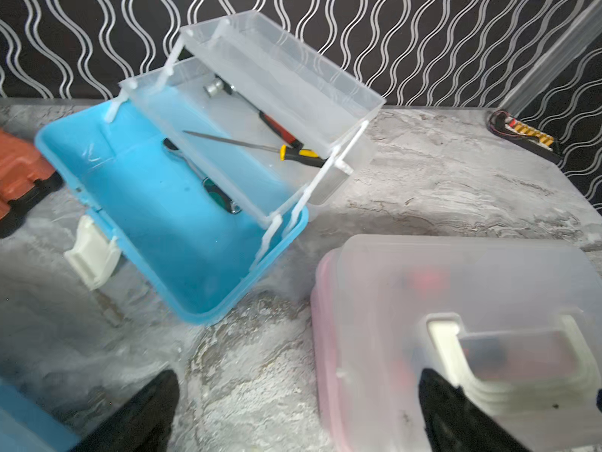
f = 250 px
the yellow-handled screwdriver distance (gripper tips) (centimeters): 24
